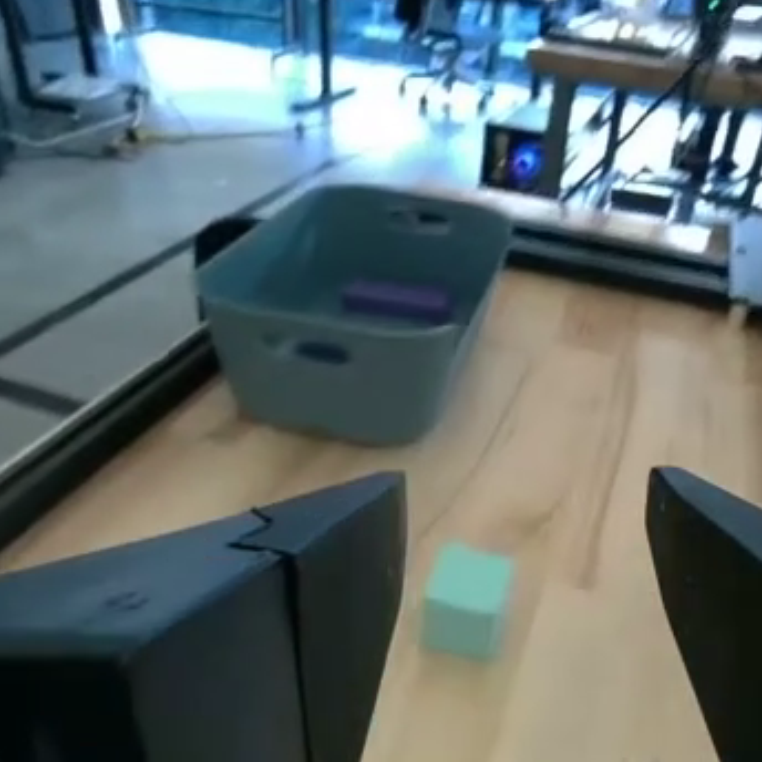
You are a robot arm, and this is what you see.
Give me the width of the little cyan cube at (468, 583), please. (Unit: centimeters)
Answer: That'd be about 3.1 centimeters.
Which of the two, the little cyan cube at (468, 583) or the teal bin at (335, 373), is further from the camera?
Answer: The teal bin lies farther out.
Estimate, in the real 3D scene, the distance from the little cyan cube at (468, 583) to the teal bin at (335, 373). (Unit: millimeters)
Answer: That's roughly 132 millimeters.
